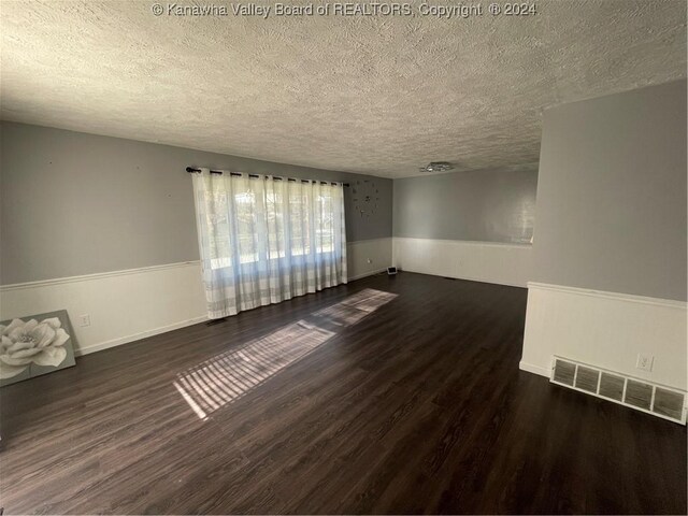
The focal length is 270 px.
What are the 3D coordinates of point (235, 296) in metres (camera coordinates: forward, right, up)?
(3.96, -1.57, -0.55)

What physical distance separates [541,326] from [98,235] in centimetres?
443

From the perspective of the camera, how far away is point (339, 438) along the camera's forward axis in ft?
5.79

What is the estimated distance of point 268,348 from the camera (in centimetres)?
296

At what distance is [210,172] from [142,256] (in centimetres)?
130

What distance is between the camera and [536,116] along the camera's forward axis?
2387 mm

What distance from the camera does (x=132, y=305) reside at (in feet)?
10.3

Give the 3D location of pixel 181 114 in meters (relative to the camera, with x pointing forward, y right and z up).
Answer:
(2.29, -1.36, 1.20)

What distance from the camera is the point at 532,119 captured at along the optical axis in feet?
8.12

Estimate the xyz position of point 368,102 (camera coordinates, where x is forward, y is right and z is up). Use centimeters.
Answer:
(207, 18, 118)

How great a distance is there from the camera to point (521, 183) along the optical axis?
5.02m

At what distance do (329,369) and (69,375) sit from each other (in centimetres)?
238

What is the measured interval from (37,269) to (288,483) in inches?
119

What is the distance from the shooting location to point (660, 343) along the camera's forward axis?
195cm

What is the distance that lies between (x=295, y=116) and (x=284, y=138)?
66 cm

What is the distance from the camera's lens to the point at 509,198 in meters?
5.19

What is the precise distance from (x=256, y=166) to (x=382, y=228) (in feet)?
11.4

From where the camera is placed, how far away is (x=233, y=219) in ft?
12.5

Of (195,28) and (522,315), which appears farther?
(522,315)

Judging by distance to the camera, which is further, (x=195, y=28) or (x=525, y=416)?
(x=525, y=416)

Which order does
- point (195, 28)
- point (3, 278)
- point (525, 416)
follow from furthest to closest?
point (3, 278) → point (525, 416) → point (195, 28)

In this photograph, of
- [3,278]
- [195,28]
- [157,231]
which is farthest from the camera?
[157,231]

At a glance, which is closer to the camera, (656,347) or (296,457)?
(296,457)
